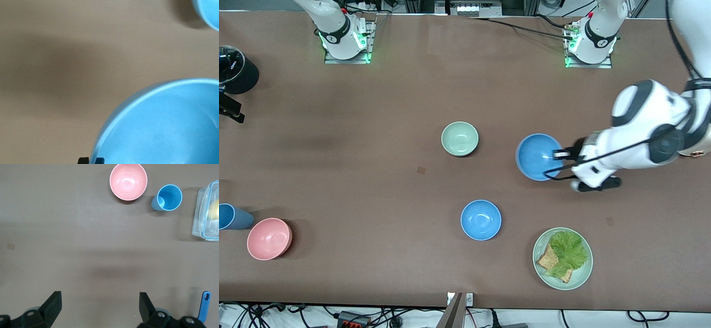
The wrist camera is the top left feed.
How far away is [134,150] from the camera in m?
0.176

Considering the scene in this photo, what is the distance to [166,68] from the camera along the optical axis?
39.7 centimetres

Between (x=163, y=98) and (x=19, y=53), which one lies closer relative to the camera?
(x=163, y=98)

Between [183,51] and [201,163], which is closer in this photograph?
[201,163]

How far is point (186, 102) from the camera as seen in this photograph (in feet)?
0.544

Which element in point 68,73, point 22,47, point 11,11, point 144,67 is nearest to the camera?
point 11,11

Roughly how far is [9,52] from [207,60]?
0.343 metres

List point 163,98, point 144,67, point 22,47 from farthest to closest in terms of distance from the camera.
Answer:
point 144,67 → point 22,47 → point 163,98

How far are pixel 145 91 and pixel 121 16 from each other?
0.243 meters

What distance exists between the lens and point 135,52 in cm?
37.4

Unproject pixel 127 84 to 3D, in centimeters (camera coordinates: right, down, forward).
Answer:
(3.1, 0.5, 39.4)

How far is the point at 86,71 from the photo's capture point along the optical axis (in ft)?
1.212

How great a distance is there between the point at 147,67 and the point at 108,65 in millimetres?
72

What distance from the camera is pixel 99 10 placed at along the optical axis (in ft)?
1.101

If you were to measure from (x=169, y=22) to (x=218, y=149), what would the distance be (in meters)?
0.244

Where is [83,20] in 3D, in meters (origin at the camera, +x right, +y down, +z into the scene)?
(-0.040, -0.094, 0.336)

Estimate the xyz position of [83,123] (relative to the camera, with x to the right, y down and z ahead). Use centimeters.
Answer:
(-4.9, 7.8, 40.8)

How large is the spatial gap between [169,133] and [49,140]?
11.44 inches

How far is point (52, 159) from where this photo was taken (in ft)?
1.395

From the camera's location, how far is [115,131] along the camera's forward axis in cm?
16.5

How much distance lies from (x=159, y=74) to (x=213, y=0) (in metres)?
0.146

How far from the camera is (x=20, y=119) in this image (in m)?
0.378
